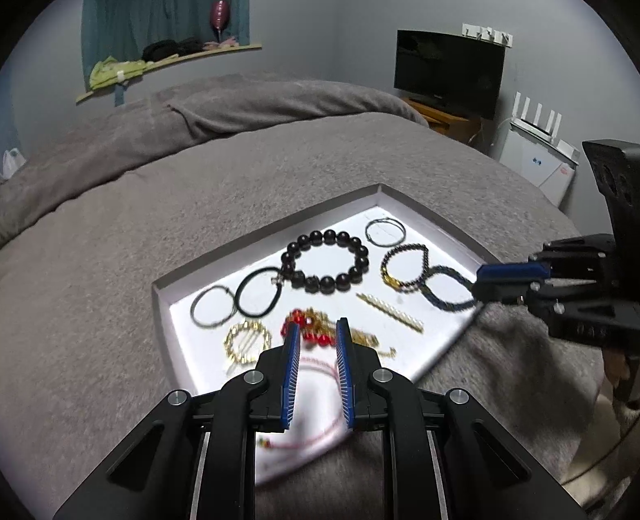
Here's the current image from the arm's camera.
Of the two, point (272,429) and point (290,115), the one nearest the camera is point (272,429).
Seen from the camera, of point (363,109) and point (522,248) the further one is point (363,109).
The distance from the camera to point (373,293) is 0.230 metres.
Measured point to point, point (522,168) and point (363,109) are 0.826 metres apart.
